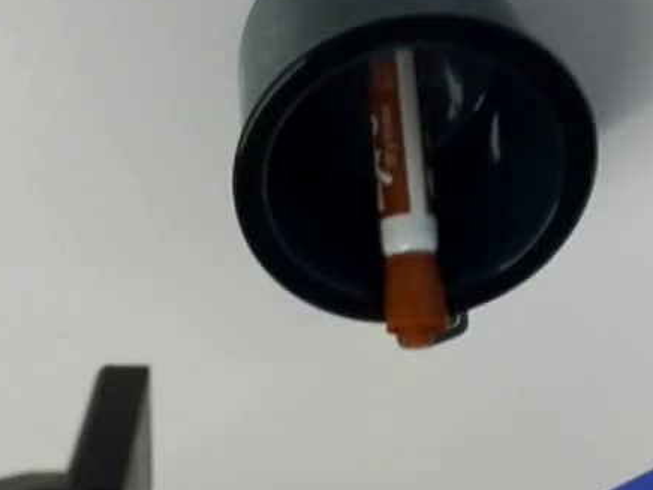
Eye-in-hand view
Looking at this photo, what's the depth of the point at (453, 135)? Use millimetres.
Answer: 388
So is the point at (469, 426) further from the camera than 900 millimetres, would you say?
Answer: no
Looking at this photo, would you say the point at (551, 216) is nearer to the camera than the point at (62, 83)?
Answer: yes
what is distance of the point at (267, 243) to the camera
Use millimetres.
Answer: 327
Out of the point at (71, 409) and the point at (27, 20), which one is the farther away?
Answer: point at (71, 409)
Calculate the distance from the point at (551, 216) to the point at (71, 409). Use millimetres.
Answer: 241
